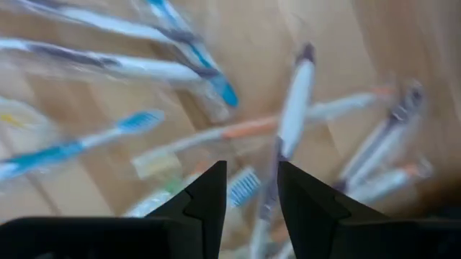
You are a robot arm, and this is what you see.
tool tip to the toothbrush seen at (142,121) along axis - 6 cm
L/R of the toothbrush seen at (142,121) w.r.t. gripper - left
